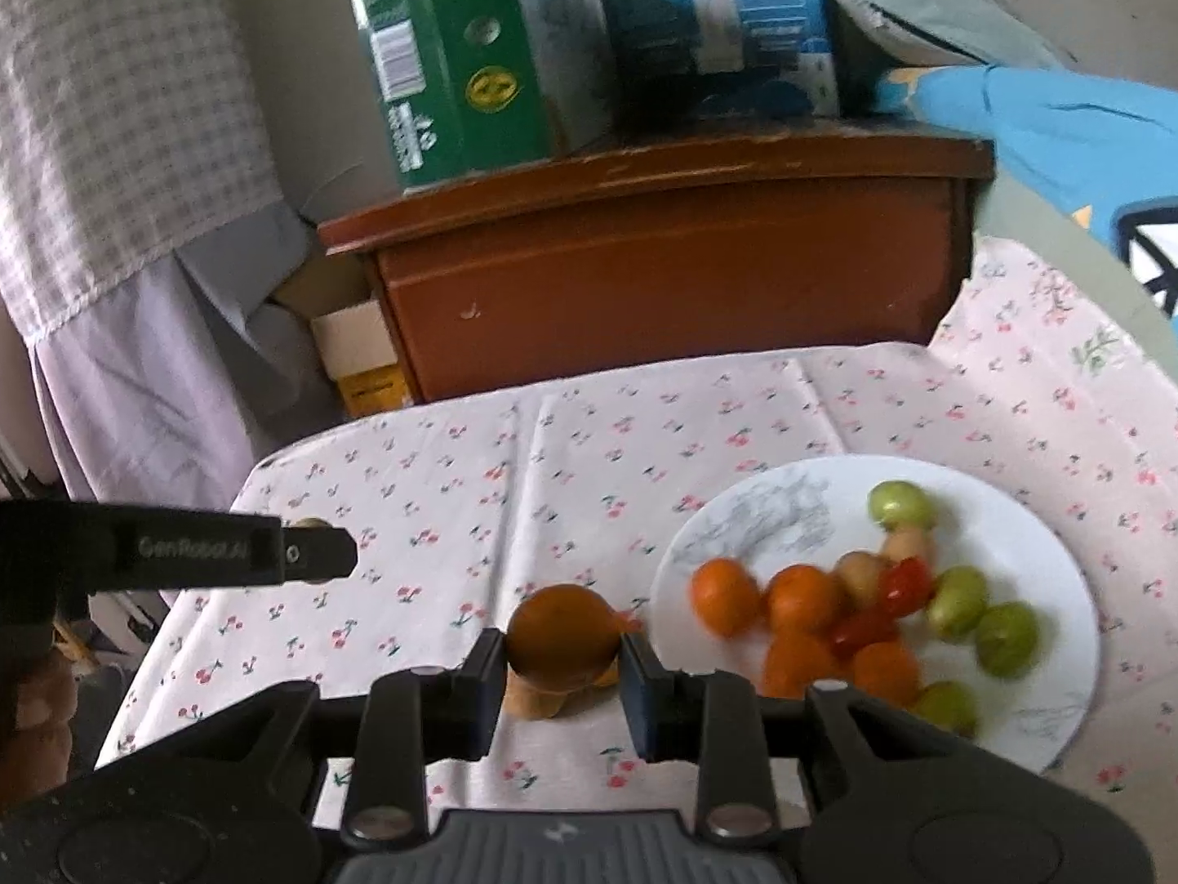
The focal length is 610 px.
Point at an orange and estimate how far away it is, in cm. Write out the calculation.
Location: (723, 591)
Opposite edges: (702, 564), (748, 629)
Size in pixels = √((748 - 702)² + (629 - 564)²) = 80 px
Physical size ≈ 3.2 cm
Distance = focal length × physical size / size in pixels = 610 × 3.2 / 80 = 24.4 cm
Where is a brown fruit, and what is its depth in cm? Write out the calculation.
Location: (560, 643)
Opposite edges: (522, 677), (602, 598)
Size in pixels = √((602 - 522)² + (677 - 598)²) = 112 px
Physical size ≈ 2.6 cm
Distance = focal length × physical size / size in pixels = 610 × 2.6 / 112 = 14.2 cm
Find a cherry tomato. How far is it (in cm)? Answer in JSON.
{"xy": [904, 584], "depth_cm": 21.1}
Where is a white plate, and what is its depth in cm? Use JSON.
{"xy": [805, 510], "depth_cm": 29.2}
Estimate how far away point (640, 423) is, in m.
0.395
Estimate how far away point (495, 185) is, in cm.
36.1
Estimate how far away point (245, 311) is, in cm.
54.0
